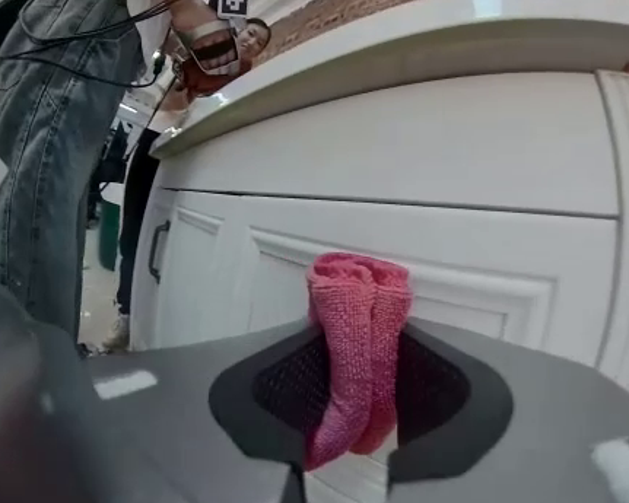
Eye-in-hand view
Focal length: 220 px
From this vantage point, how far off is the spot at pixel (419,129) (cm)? approximately 11.3 centimetres
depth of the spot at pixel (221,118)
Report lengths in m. approximately 0.267 metres
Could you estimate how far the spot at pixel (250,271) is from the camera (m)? approximately 0.216 metres
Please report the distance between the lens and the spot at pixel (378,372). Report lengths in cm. approximately 8.9 centimetres
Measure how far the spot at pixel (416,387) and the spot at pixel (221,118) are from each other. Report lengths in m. approximately 0.344 metres
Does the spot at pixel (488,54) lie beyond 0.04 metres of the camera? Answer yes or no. yes
